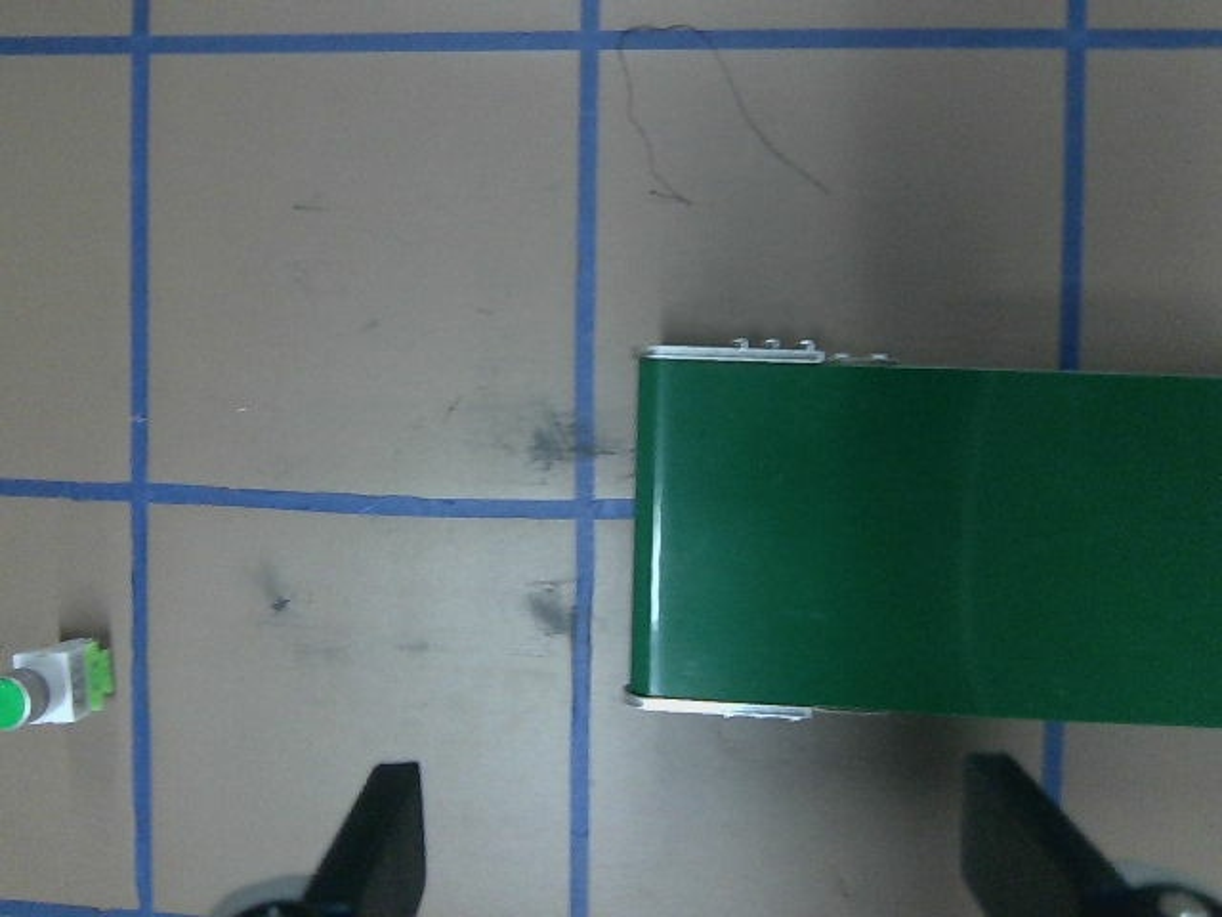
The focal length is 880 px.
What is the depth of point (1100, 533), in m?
0.354
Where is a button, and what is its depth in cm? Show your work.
Pixel: (42, 686)
Edges: (51, 646), (59, 724)
Size in the image = √((59 − 51)² + (724 − 646)²) = 78 px
Physical size ≈ 3.9 cm
Depth = focal length × physical size / size in the image = 880 × 3.9 / 78 = 44.0 cm
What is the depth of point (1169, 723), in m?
0.353
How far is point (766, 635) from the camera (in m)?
0.385
